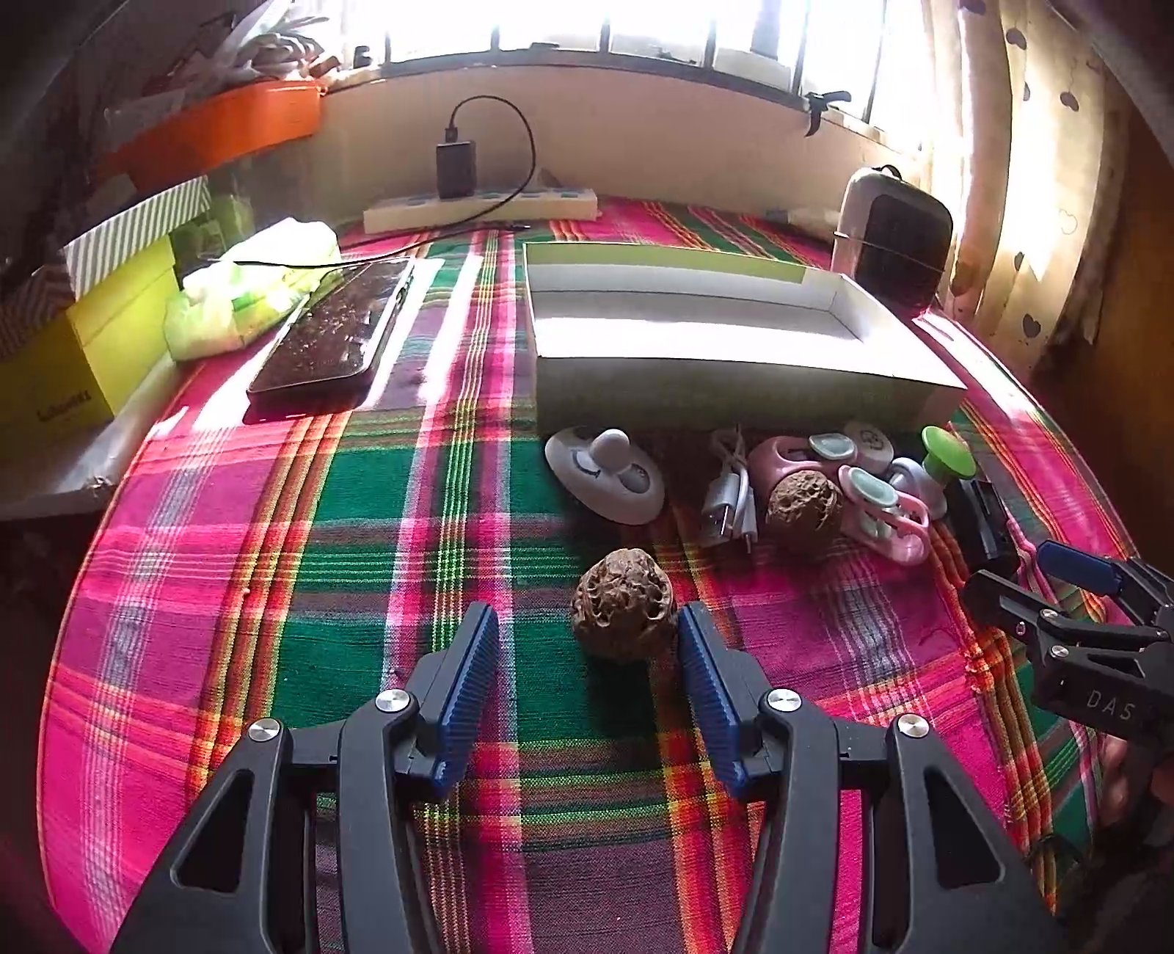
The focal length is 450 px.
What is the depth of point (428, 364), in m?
0.214
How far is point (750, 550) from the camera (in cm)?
15.1
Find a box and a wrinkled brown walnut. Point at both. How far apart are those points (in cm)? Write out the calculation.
Box: at (642, 336), depth ≈ 23.7 cm
Wrinkled brown walnut: at (621, 604), depth ≈ 11.0 cm
Offset in the image plane ≈ 11.8 cm
Depth offset = 23.7 − 11.0 = 12.7 cm
Distance = √(offset in the image plane² + depth offset²) = √(11.8² + 12.7²) = 17.3 cm
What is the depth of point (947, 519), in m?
0.168
